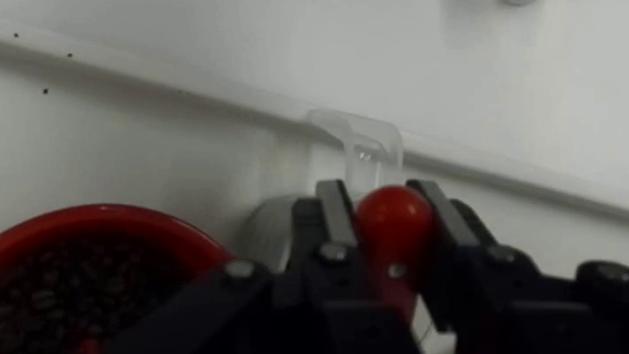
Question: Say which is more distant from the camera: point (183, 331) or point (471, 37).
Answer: Point (471, 37)

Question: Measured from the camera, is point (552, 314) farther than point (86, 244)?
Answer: No

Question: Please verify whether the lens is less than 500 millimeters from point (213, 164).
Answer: Yes

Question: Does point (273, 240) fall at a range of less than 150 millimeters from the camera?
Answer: No

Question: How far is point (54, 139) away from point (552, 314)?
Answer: 271 millimeters

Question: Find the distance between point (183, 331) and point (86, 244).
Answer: 213 millimeters

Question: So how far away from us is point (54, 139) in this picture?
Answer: 316 millimeters

